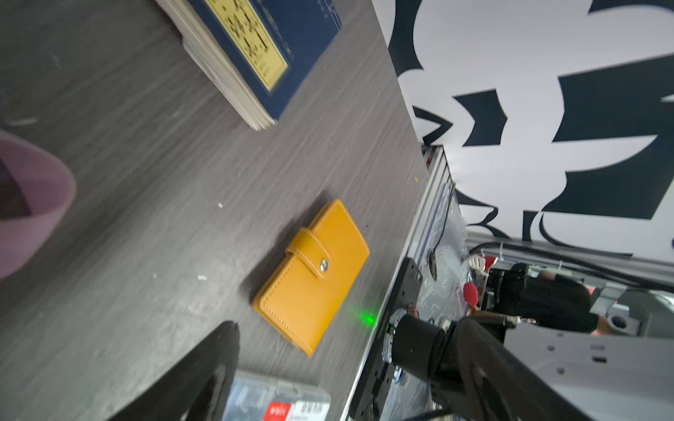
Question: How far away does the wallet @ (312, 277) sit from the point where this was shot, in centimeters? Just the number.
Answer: 19.0

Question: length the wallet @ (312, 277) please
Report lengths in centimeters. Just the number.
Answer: 10.6

